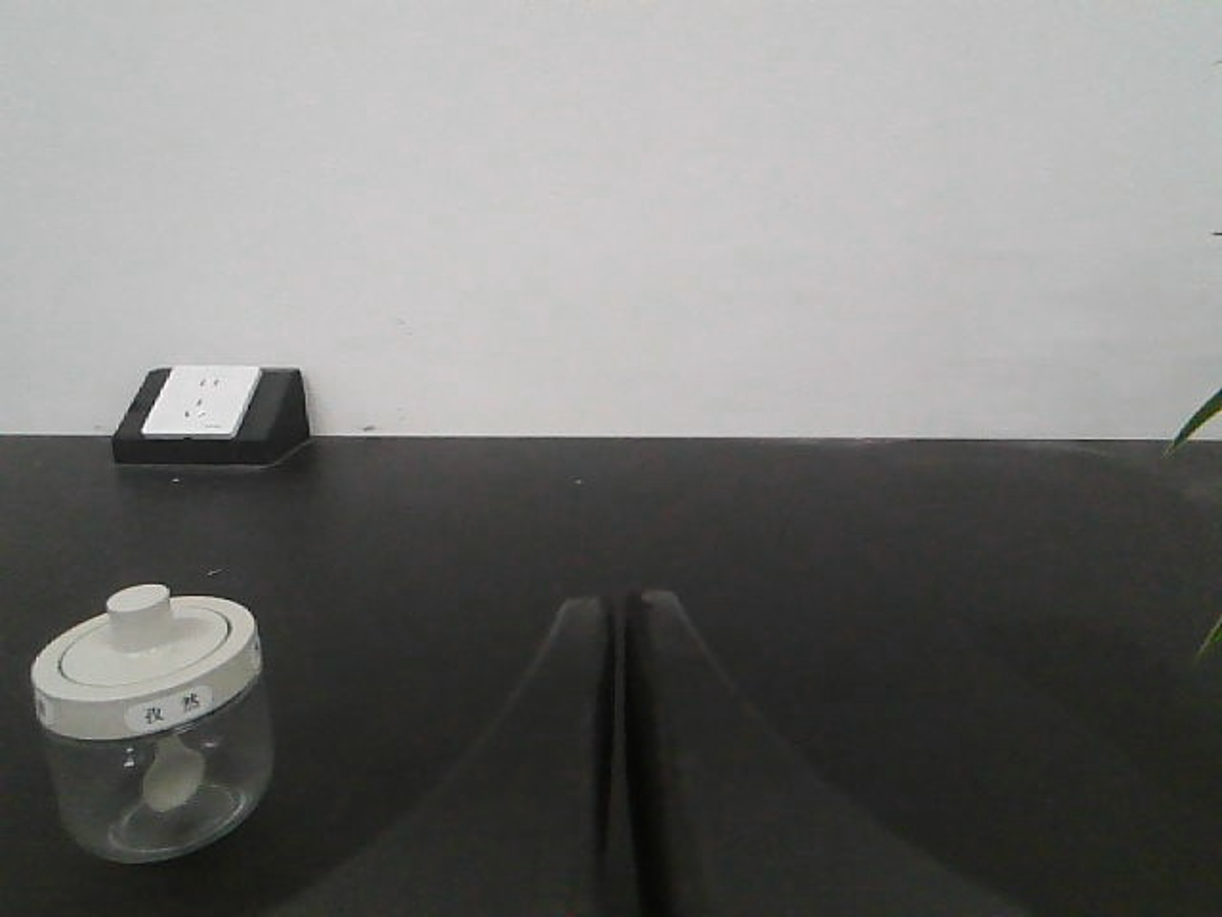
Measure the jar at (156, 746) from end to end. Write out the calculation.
Real size ~ 10.6 cm
Edge pixels: (136, 587), (171, 858)
Size in the image = sqrt((171 - 136)**2 + (858 - 587)**2) = 273 px
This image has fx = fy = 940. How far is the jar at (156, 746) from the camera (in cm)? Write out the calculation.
Distance from the camera = focal length * real size / size in the image = 940 * 10.6 / 273 = 36.5 cm
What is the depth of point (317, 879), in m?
0.367
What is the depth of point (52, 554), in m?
0.676
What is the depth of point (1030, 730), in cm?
44.8
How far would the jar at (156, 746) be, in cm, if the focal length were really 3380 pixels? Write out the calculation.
Distance from the camera = focal length * real size / size in the image = 3380 * 10.6 / 273 = 131.2 cm
